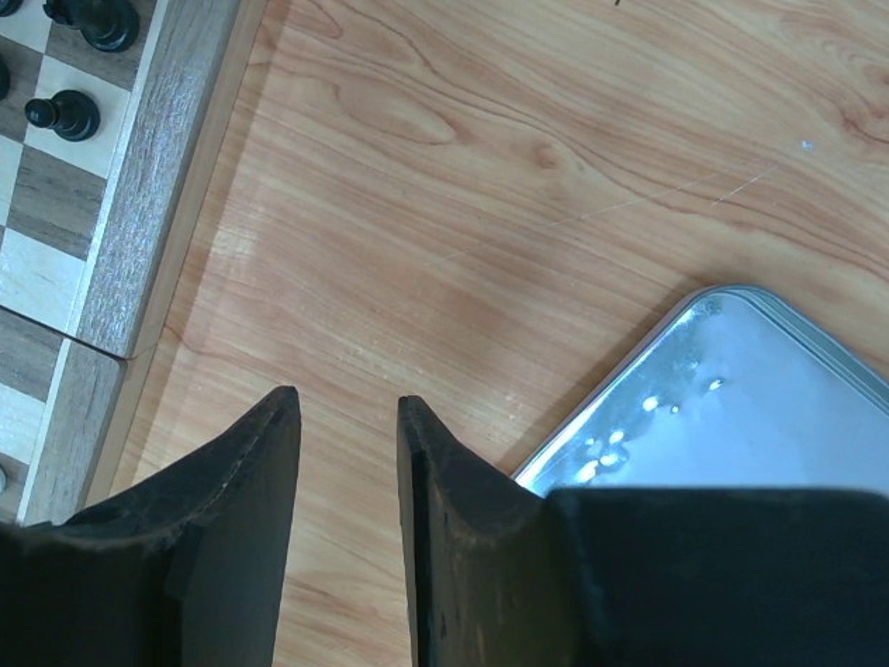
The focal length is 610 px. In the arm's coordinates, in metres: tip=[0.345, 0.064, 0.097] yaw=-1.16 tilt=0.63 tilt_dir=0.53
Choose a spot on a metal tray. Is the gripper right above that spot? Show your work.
Metal tray: at (742, 403)
Where the gripper would land: (375, 324)
Error right in the image ~ 0.134 m
Error up in the image ~ -0.027 m
Image right, in the arm's axes = (cos(yaw), sin(yaw)) = (cos(-1.16), sin(-1.16)) = (0.399, -0.917)
Image up, in the arm's axes = (-sin(yaw), cos(yaw)) = (0.917, 0.399)
Move = error right * image right + error up * image up = 0.134 * (0.399, -0.917) + (-0.027) * (0.917, 0.399) = (0.029, -0.134) m
New position = tip + move = (0.345, 0.064) + (0.029, -0.134) = (0.374, -0.070) m
Distance to move = sqrt(0.029**2 + (-0.134)**2) = 0.137 m
Lined up (within 0.02 m)? 0.137 >= 0.02, so no
